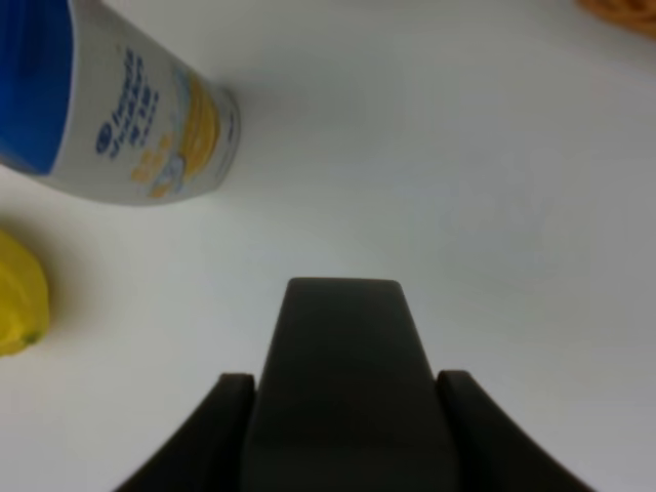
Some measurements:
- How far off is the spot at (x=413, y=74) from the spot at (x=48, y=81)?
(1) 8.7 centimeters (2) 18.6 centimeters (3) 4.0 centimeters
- (2) 18.6 centimeters
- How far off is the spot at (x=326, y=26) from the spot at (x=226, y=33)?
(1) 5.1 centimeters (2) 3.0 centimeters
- (1) 5.1 centimeters
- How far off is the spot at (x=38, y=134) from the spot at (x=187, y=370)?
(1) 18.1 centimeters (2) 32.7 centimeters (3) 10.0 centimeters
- (1) 18.1 centimeters
